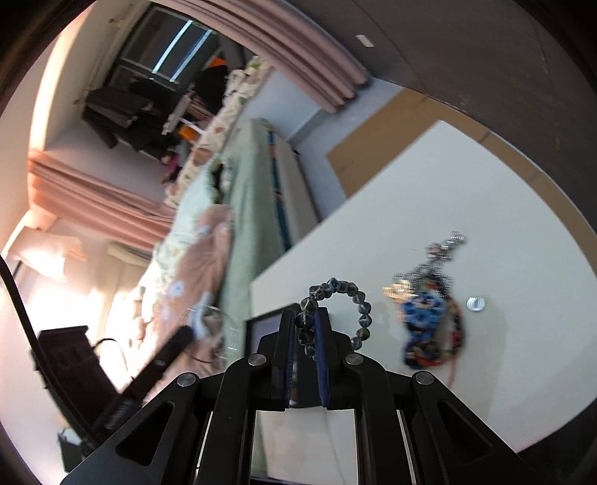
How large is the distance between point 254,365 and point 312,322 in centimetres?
4.4

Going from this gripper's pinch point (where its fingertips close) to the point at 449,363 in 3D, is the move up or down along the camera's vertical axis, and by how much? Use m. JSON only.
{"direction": "down", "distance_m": 0.055}

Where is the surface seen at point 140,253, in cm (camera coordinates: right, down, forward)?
(-178.6, -4.3, 209.6)

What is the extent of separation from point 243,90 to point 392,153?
1.116 m

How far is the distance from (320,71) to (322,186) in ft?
2.618

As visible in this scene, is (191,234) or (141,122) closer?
(191,234)

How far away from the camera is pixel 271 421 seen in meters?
0.271

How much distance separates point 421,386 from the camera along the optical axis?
0.202 ft

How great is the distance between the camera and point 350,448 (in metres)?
0.177

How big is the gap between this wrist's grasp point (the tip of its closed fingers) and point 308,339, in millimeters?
18

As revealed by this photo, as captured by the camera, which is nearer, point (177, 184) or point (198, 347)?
point (198, 347)

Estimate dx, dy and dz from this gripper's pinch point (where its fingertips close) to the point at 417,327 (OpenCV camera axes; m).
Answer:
(0.096, 0.022, 0.040)

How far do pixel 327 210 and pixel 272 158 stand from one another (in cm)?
37.8

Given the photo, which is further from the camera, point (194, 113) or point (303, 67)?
point (194, 113)

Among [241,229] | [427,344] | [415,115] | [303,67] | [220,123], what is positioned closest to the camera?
[427,344]

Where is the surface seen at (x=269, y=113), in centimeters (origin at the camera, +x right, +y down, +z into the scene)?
(-23.4, -103.4, 142.0)

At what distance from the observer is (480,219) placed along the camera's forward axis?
17.0 centimetres

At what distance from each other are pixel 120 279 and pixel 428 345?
2656 millimetres

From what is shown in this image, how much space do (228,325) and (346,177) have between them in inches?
35.39

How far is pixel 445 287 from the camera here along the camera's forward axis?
18.2 cm

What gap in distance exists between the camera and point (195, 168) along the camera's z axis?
64.19 inches

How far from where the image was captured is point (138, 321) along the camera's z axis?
1.211 m

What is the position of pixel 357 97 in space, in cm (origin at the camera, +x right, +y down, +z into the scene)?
(39.1, -112.1, 130.3)

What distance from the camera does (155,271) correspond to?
4.231 ft

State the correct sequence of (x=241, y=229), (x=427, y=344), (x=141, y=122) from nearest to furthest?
(x=427, y=344) < (x=241, y=229) < (x=141, y=122)

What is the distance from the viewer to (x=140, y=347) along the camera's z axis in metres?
1.219

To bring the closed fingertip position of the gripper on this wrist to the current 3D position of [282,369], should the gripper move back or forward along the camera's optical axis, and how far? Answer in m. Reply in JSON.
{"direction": "back", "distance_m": 0.051}
